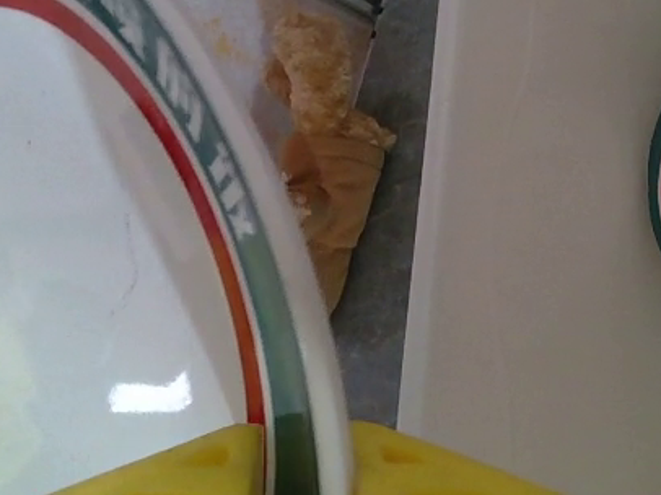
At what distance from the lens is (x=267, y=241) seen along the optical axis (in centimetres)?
7.0

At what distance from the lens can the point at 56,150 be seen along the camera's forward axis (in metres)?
0.12

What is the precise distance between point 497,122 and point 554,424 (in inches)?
5.37

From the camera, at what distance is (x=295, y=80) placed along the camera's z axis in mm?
582

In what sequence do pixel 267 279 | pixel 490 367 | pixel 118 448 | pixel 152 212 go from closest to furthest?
pixel 267 279 → pixel 152 212 → pixel 118 448 → pixel 490 367

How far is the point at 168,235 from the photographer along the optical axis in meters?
0.11

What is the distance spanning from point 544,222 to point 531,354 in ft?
0.21

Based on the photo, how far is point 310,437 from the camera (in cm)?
7.3

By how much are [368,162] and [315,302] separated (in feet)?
1.73

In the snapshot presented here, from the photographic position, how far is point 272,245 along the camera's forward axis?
0.07m

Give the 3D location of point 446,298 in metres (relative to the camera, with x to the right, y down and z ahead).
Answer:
(0.048, 0.021, 0.265)

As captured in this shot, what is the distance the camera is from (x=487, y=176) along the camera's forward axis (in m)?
0.29

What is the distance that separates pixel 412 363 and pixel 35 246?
0.16 metres

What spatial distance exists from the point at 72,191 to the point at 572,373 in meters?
0.25

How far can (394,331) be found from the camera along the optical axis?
553 mm

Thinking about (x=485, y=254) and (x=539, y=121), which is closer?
(x=485, y=254)

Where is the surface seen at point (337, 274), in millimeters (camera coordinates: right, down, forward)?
(6, 25, 604)

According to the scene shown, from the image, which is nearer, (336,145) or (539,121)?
(539,121)

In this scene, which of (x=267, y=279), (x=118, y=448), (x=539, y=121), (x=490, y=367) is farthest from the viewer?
(x=539, y=121)

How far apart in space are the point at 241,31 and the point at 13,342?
61.2cm

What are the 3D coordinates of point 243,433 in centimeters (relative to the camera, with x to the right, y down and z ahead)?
(-1.2, 2.5, 8.6)

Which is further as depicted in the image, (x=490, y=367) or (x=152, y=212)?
(x=490, y=367)

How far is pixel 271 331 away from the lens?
76mm
